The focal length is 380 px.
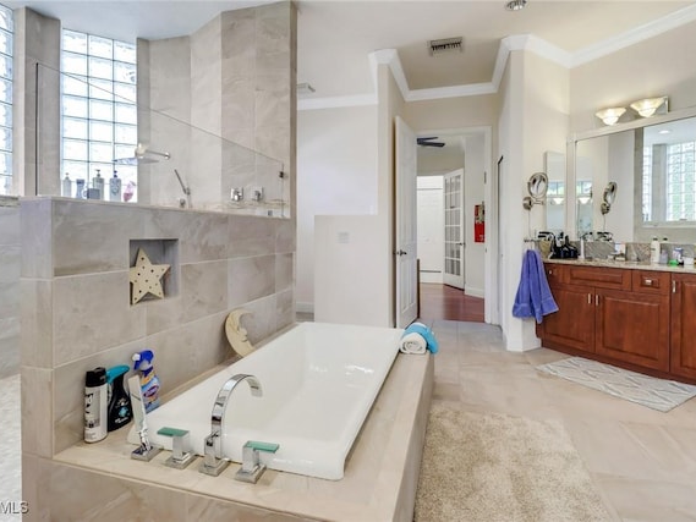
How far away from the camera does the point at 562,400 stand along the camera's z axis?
8.32 ft

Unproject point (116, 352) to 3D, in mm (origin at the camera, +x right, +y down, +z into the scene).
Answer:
(-833, 330, 1359)

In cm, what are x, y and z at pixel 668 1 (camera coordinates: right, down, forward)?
(241, -196, 299)

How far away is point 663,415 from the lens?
7.68 feet

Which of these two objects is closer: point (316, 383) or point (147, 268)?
point (147, 268)

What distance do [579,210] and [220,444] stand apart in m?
3.85

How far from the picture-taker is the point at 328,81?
440cm

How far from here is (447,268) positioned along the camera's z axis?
26.6ft

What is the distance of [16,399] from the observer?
2442mm

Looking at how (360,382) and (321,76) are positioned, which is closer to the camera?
(360,382)

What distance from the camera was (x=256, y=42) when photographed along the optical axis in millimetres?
2878

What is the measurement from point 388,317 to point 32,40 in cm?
381

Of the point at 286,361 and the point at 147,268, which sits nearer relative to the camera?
the point at 147,268

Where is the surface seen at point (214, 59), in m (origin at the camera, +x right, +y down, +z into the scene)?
(-1.07, -1.62, 3.06)

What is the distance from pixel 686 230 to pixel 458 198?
4.34 metres

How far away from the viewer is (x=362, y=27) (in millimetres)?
3277

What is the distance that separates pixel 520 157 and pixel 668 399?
2146 millimetres

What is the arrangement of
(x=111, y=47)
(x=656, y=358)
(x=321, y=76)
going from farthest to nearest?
(x=321, y=76), (x=111, y=47), (x=656, y=358)

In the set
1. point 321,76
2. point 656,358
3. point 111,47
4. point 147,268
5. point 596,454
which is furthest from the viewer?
point 321,76

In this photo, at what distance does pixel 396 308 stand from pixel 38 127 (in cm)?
315

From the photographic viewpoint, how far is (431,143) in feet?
22.1

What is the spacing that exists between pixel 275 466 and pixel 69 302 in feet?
2.71

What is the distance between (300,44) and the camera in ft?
11.7
